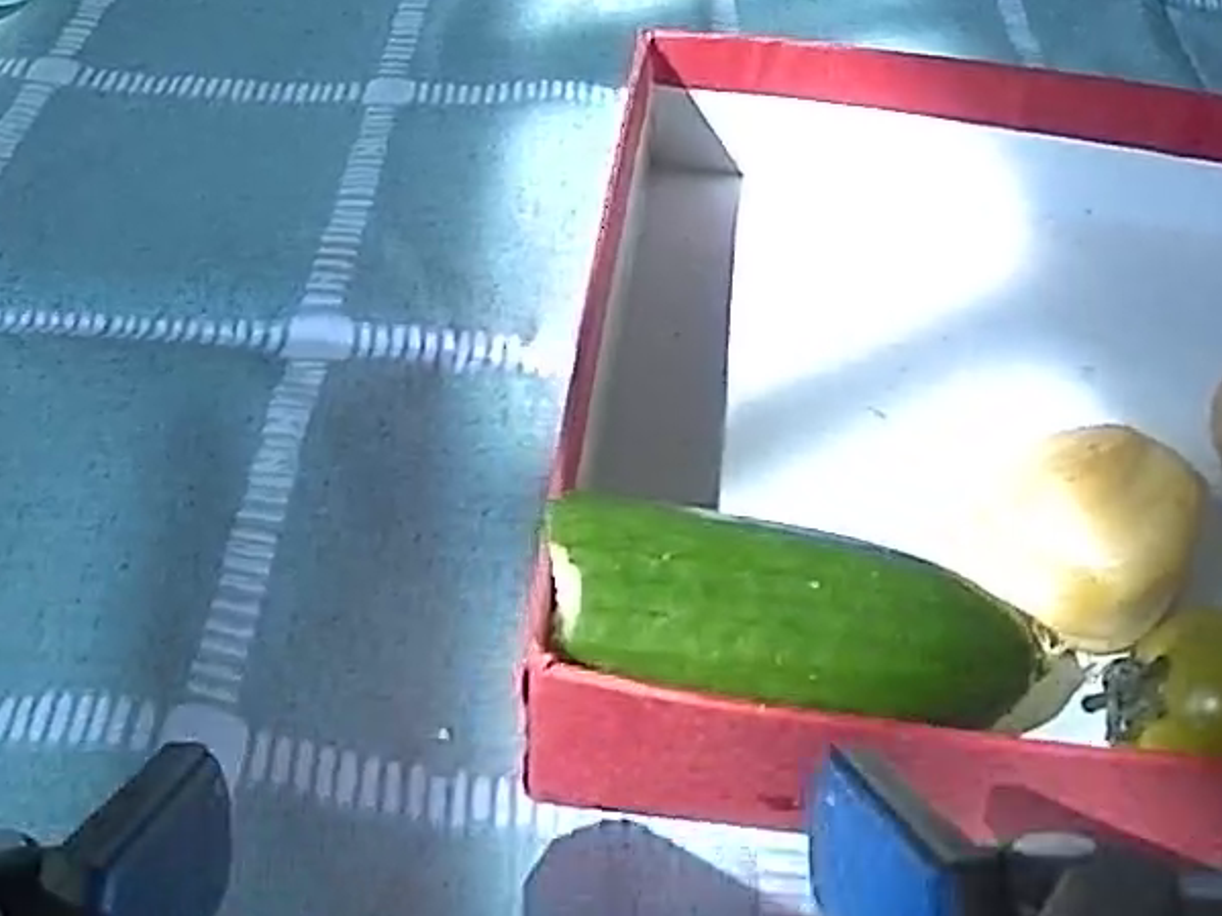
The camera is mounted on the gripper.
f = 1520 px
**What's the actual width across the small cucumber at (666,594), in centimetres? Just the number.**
2.6

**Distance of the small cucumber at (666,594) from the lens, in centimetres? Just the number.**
20.9

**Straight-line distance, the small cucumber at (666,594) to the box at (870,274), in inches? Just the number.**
5.4

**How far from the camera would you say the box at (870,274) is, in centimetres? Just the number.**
32.3

